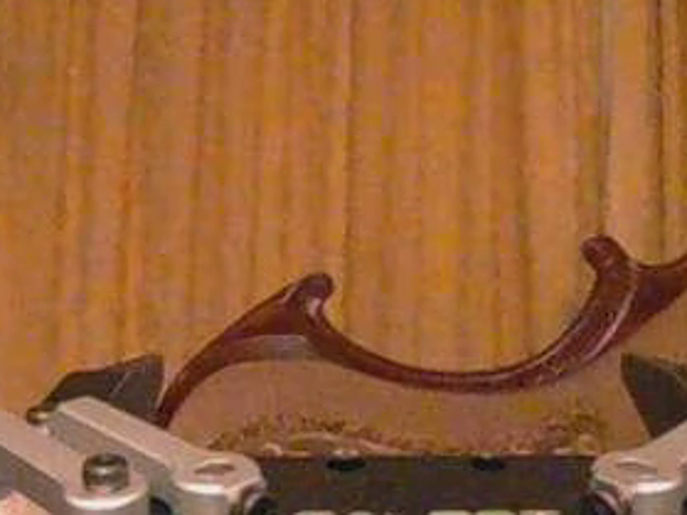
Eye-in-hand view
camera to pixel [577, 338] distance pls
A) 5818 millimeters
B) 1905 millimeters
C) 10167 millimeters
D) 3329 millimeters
B
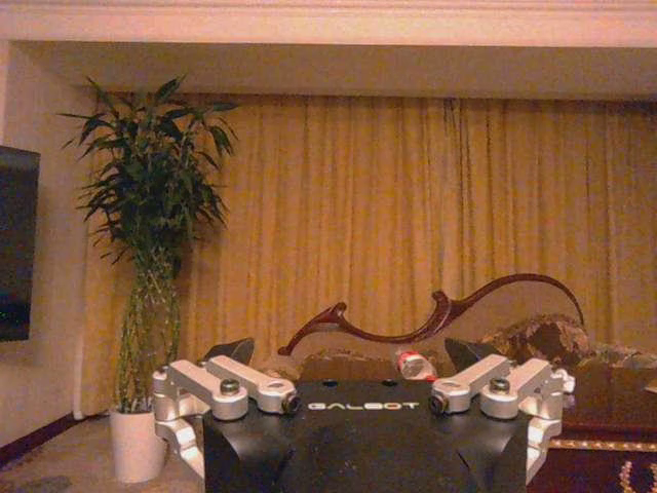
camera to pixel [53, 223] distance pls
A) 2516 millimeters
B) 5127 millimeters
A
